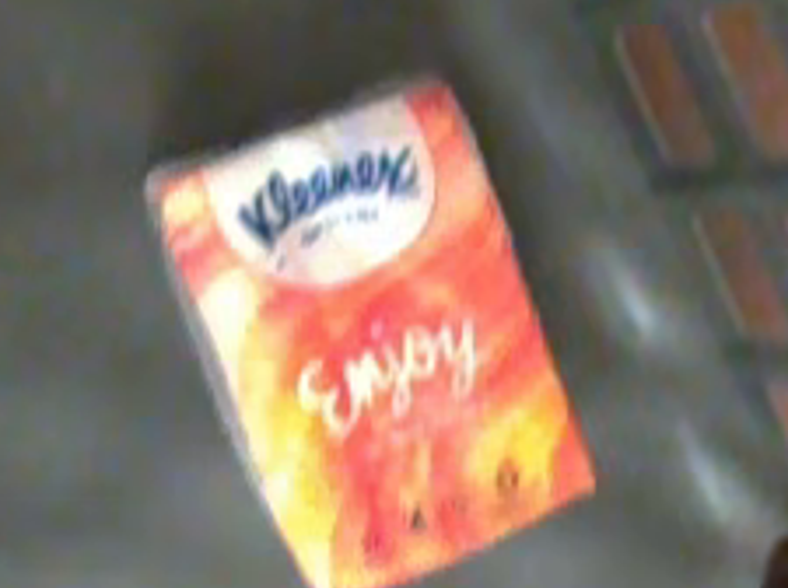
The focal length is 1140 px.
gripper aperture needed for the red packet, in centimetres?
5.2 cm.
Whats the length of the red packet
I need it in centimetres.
7.4 cm.
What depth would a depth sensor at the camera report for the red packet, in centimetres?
17.6 cm.
